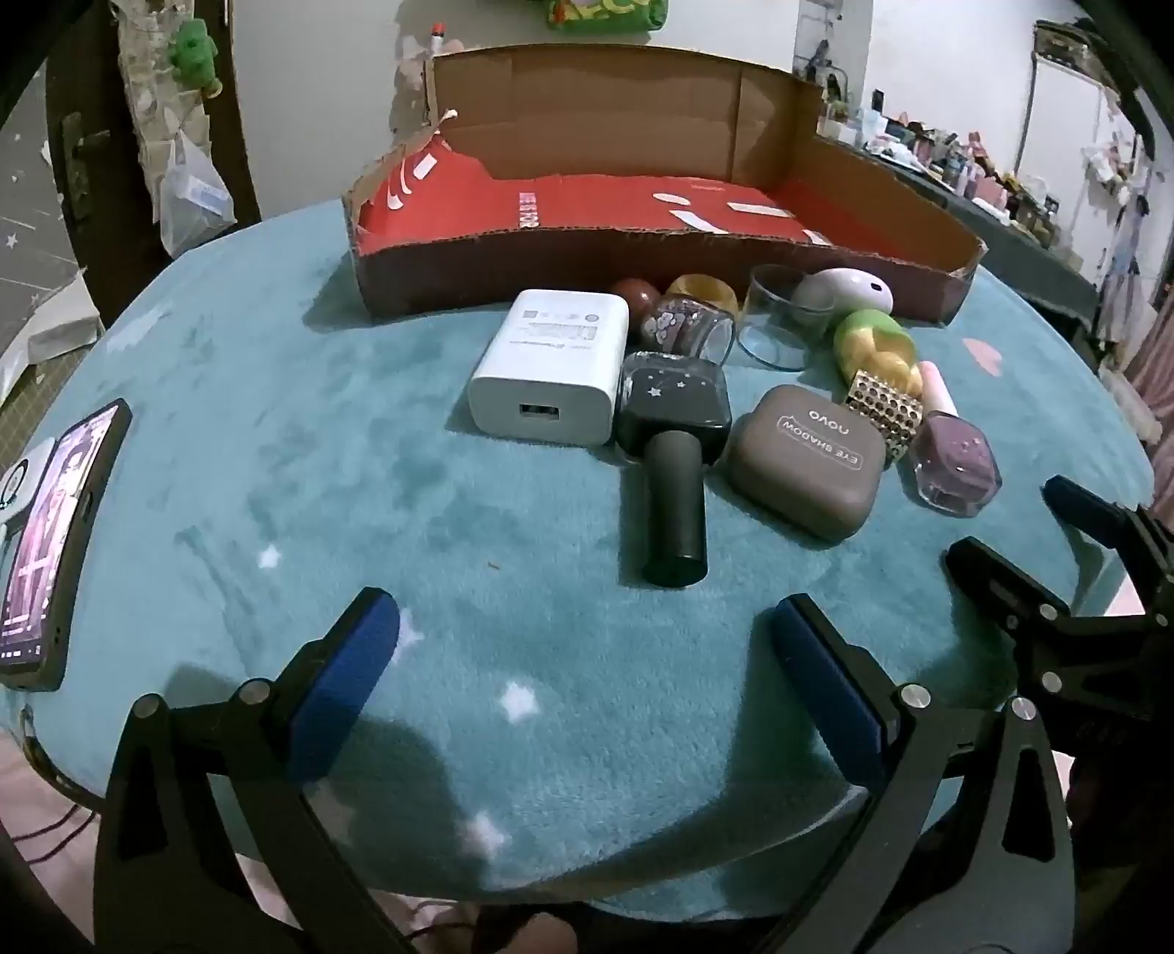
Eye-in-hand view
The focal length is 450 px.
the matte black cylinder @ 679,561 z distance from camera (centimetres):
10.6
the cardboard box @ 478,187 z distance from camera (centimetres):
29.9
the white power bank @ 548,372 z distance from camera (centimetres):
13.2
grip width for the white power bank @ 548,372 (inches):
1.7
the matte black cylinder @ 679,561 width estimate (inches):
0.6
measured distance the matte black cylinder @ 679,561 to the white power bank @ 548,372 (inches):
2.6
